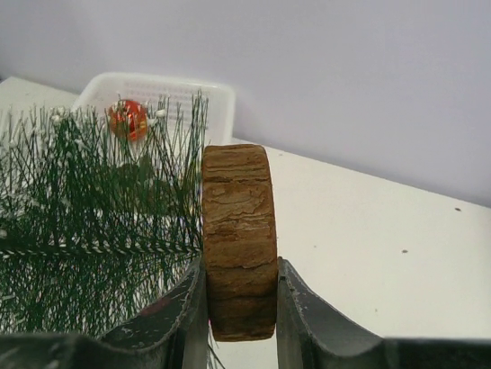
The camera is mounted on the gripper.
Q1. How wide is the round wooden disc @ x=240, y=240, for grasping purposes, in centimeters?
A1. I'd estimate 2.6 centimeters.

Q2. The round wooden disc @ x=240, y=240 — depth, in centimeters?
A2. Roughly 12.6 centimeters from the viewpoint.

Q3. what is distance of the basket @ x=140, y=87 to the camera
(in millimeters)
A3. That's 674 millimeters.

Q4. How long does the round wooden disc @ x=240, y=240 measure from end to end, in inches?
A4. 3.0 inches, roughly.

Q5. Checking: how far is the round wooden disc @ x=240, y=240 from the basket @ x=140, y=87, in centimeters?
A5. Best guess: 64.4 centimeters.

